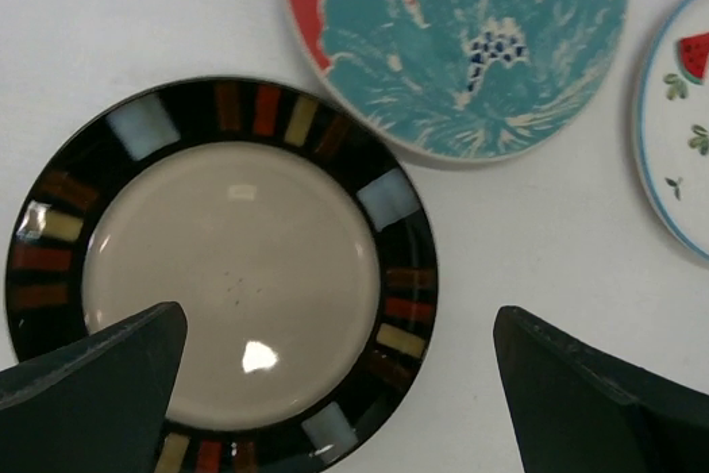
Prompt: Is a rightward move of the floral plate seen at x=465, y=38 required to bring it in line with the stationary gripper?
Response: No

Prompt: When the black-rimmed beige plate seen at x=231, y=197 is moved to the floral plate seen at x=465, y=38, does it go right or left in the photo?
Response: Right

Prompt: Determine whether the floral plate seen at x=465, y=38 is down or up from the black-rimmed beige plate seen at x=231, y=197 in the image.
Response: Up

